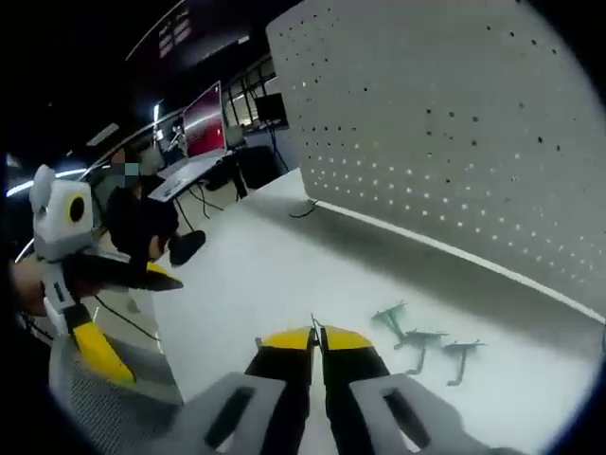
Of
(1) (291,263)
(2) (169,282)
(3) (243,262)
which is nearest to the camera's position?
(2) (169,282)

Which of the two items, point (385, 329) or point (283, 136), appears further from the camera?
point (283, 136)

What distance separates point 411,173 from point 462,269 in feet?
0.467

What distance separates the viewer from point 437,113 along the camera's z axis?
5.96 inches

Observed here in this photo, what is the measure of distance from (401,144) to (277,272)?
238 millimetres

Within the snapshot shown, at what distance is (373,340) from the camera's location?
0.175 metres

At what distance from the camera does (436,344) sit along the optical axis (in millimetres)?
150

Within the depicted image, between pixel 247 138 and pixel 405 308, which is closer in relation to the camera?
pixel 405 308

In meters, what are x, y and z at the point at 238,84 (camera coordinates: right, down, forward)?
(-2.149, -4.127, 4.146)

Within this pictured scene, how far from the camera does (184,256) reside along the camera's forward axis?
0.347 m

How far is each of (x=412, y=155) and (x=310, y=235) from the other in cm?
20.1

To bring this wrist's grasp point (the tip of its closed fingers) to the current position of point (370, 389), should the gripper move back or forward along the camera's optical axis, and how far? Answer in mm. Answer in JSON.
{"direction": "back", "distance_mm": 79}

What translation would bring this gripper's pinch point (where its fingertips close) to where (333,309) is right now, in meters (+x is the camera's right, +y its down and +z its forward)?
(0.010, 0.032, 0.089)

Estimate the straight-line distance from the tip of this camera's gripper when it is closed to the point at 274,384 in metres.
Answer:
0.079

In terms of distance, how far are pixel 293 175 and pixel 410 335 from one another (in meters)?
0.518

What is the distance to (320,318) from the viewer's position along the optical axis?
0.693ft

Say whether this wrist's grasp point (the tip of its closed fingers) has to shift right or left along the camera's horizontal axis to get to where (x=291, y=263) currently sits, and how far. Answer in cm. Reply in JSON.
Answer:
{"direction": "left", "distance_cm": 4.7}

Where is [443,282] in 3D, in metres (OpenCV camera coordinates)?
(0.157, 0.060, 0.204)

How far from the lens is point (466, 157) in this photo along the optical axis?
156 millimetres

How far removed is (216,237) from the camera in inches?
15.67

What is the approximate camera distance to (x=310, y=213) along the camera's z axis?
38.6 centimetres

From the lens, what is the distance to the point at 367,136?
23.3 centimetres

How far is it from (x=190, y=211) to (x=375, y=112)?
2.725 meters

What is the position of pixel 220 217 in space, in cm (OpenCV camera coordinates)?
(-24.3, -3.9, 47.0)

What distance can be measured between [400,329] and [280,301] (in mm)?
146

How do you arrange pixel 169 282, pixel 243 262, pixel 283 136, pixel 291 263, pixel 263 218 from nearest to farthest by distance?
pixel 169 282 → pixel 291 263 → pixel 243 262 → pixel 263 218 → pixel 283 136

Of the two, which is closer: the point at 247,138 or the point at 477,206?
the point at 477,206
